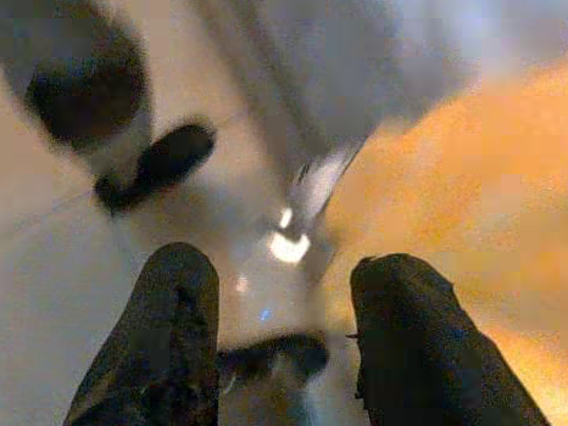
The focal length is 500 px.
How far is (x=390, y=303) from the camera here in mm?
84

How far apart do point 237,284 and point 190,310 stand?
1.989 feet

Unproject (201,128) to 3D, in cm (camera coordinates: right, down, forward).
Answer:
(-10.4, -10.6, 61.7)

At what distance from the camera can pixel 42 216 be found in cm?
66.7

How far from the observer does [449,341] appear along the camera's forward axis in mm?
72

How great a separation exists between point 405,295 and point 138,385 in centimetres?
4.6

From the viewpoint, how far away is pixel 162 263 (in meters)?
0.084

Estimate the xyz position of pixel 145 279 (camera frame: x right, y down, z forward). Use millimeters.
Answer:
(-23, 11, 80)

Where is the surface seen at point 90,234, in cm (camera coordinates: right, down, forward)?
(-27.1, 3.0, 67.6)

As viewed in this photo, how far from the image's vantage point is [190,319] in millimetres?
73

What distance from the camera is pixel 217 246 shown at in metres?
0.681

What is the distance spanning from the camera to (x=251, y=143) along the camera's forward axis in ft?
2.299

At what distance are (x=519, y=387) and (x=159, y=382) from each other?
0.046 m

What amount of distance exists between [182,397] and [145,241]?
2.083ft

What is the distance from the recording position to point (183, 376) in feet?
0.213

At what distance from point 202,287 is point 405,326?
0.033 metres

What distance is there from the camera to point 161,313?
0.071 meters
